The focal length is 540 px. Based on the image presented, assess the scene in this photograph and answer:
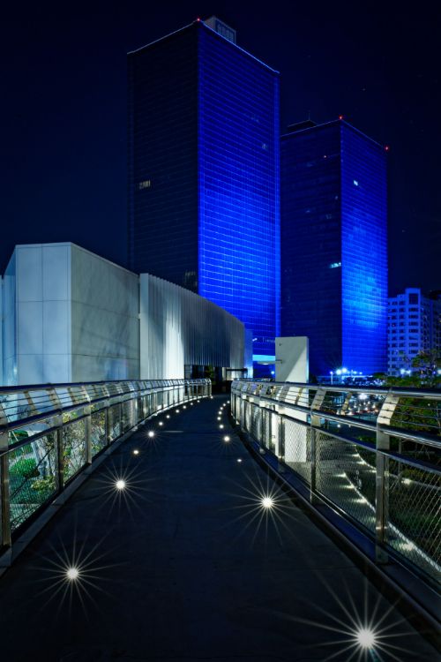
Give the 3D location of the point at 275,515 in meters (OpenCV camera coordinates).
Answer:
(0.55, 1.86, 5.38)

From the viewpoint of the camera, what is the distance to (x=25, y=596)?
344cm

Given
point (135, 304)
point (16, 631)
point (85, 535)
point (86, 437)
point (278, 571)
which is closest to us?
point (16, 631)

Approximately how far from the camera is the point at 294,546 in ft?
14.6

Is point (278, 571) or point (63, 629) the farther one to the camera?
point (278, 571)

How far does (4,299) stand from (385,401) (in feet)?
90.4

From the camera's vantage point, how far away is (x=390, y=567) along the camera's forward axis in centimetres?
371

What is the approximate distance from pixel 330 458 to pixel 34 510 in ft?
10.2

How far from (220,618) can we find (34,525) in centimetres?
241

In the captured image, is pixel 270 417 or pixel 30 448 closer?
pixel 30 448

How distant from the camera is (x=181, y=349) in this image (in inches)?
1476

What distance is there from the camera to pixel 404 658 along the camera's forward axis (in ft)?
8.89

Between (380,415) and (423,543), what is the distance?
2777 mm

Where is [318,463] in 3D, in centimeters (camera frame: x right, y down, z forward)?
(105, 142, 573)

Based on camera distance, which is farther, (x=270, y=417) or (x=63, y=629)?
(x=270, y=417)

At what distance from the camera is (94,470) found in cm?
780

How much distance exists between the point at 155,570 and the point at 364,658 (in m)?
1.68

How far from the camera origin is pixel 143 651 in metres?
2.77

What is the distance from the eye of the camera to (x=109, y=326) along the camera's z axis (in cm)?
2512

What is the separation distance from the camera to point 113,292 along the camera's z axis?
25.6 metres

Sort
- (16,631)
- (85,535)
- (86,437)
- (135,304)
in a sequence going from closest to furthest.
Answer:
(16,631) → (85,535) → (86,437) → (135,304)

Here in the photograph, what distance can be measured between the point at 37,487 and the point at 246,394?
24.1ft

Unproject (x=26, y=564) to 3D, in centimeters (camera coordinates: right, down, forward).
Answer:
(-146, 175, 401)
